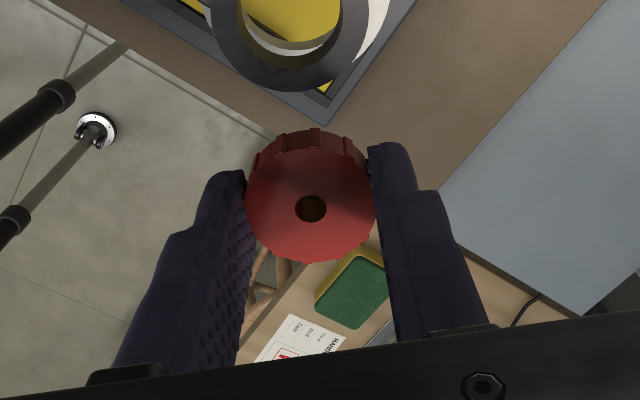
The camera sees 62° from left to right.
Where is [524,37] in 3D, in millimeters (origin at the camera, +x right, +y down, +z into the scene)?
(153, -121, 395)

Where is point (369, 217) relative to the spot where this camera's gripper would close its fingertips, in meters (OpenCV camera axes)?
(0.016, 0.009, -0.008)

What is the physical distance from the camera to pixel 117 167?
1.417 m

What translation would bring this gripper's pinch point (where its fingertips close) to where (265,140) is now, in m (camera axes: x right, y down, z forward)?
(-0.140, -0.152, 1.228)

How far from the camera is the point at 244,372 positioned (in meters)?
0.066

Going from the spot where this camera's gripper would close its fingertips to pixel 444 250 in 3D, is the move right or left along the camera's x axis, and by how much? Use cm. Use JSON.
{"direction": "right", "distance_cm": 2.6}

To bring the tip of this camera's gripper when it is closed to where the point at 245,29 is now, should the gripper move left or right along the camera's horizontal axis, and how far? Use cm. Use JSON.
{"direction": "left", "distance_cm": 2.1}

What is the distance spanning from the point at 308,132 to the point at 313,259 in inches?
1.43

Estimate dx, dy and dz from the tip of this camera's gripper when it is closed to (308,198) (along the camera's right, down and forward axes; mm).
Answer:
(-1, 3, 4)

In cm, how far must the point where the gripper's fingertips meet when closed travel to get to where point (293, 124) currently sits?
28.3

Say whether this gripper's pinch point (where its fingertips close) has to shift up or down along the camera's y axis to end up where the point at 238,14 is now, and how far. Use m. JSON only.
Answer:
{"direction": "up", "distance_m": 0.051}

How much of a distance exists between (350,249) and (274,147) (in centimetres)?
3.6

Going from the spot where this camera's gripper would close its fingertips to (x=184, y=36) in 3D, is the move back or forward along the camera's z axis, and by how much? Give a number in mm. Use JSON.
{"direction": "forward", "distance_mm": 225}

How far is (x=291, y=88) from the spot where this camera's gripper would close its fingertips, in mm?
34

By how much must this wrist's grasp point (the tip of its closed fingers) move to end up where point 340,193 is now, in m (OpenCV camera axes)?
(0.008, 0.002, -0.012)

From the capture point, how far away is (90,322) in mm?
1697

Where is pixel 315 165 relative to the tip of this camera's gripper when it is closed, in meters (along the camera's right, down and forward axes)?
(0.001, -0.005, -0.016)

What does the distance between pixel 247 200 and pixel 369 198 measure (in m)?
0.033

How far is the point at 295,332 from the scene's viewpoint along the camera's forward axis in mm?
692

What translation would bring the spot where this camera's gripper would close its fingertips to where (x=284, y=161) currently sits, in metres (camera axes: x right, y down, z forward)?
(-0.007, -0.006, -0.017)
